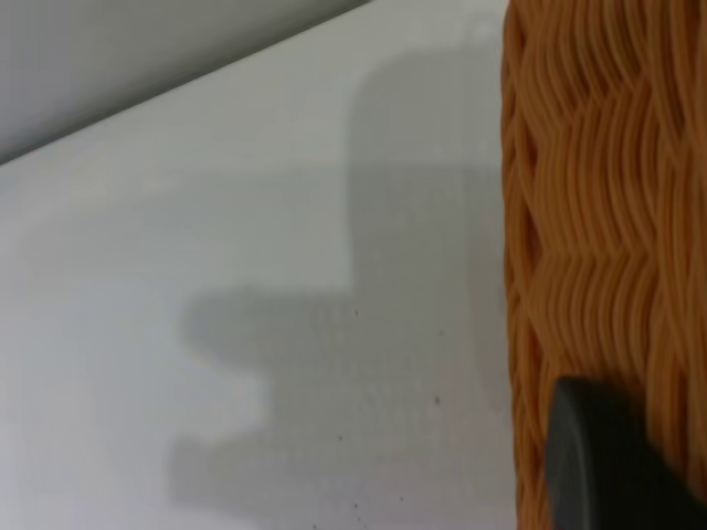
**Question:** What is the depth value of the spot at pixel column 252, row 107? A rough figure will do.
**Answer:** 32cm

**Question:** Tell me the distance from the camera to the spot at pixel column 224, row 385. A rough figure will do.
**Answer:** 30cm

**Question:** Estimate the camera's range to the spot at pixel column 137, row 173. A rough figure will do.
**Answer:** 31cm

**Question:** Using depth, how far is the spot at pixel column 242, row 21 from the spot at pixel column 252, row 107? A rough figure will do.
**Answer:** 5cm

